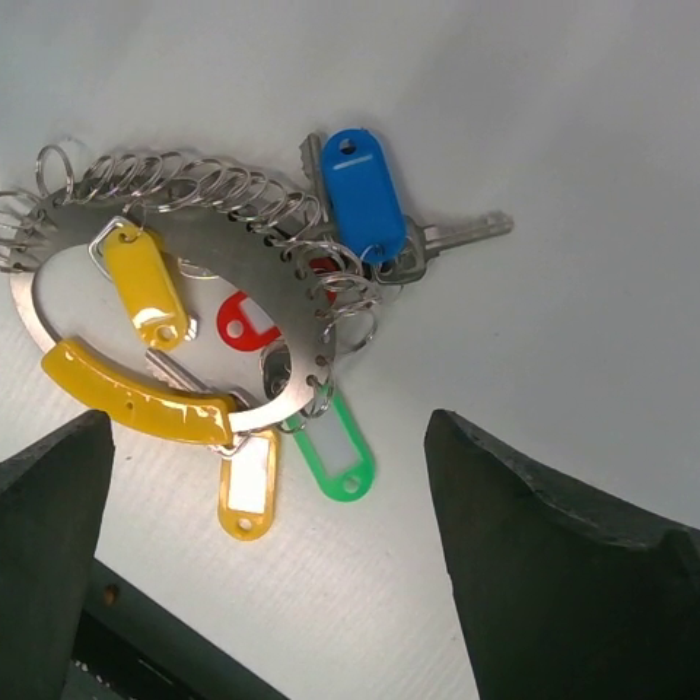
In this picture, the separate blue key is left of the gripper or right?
Right
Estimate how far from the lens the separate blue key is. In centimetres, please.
21.8 centimeters
